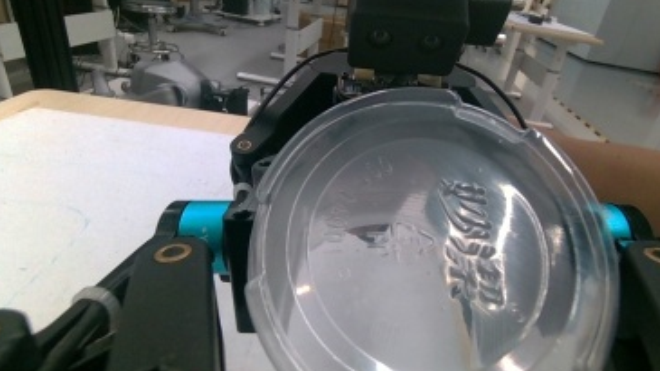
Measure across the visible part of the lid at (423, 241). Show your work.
Actual size ≈ 6.6 cm
Opposite edges: (252, 241), (612, 241)
Size in the image = 612 − 252 = 360 px
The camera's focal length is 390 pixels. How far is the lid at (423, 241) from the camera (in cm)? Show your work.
Distance from the camera = focal length × actual size ÷ size in the image = 390 × 6.6 ÷ 360 = 7.2 cm
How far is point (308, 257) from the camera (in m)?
0.08
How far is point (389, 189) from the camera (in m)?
0.08
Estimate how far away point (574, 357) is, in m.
0.06
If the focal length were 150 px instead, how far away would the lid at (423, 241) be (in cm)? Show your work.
Distance from the camera = focal length × actual size ÷ size in the image = 150 × 6.6 ÷ 360 = 2.8 cm
